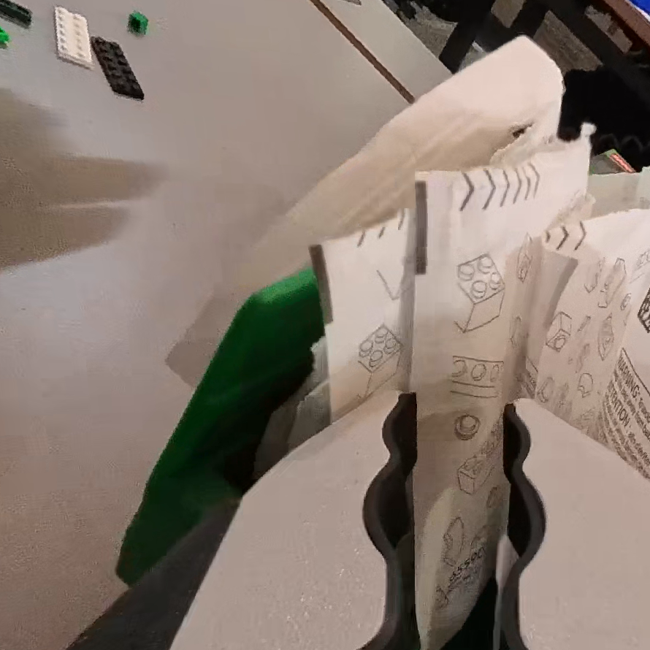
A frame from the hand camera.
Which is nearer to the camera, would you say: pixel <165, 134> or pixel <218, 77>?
Pixel <165, 134>.
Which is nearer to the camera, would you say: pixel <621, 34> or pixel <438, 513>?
Pixel <438, 513>.
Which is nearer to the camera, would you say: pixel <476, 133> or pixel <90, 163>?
Pixel <476, 133>.
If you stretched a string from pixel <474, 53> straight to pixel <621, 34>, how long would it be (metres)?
1.948 meters.
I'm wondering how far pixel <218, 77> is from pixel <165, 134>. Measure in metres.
0.105 meters.
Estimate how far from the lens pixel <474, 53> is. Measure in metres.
3.633 meters.
